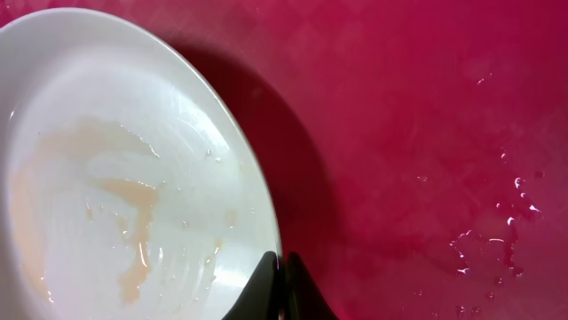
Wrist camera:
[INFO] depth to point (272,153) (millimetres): 111
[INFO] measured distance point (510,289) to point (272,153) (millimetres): 92
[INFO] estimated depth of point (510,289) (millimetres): 93
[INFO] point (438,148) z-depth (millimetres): 94
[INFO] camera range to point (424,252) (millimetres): 99
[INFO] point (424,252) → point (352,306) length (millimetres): 34
